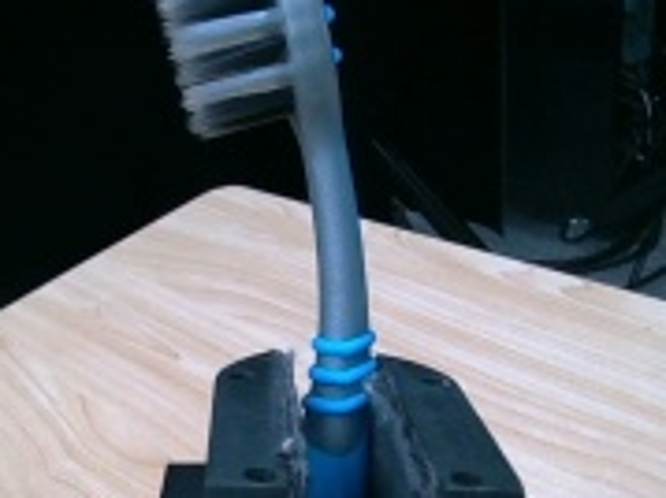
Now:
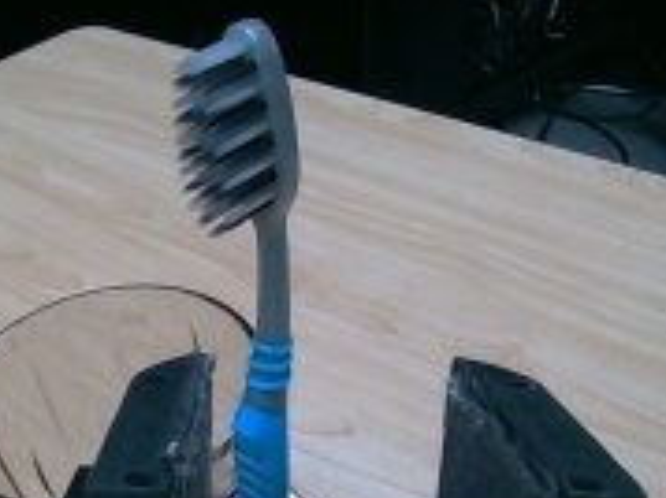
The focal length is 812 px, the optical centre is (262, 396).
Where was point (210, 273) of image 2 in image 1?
hidden
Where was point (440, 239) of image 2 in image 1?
[614, 448]
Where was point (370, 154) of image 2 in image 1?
[525, 335]
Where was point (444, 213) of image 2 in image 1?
[616, 413]
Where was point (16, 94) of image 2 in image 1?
[157, 267]
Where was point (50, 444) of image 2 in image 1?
out of view
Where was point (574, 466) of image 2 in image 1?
on the gripper
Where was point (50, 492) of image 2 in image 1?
out of view
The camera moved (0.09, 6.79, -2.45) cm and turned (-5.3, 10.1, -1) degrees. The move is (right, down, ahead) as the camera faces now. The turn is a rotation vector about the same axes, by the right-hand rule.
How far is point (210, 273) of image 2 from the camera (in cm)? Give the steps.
Match in image 1: hidden, so can't triangulate
Depth ≈ 39.3 cm
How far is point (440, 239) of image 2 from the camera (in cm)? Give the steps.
Match in image 1: (614, 448)
Lens distortion: small
Without the rotation = (614, 448) rotated by (5.3, -10.1, 1) degrees = (454, 376)
Disparity in y = 376 − 239 = 137 px
Pixels from centre = 376 − 396 = -20 px
Depth = (focal length × move down − pixels from centre × move ahead) / disparity = (812 × 6.79 − (-20) × (-2.45)) / 137 = (5513.48 − 49) / 137 = 5464.48 / 137 = 39.9 cm
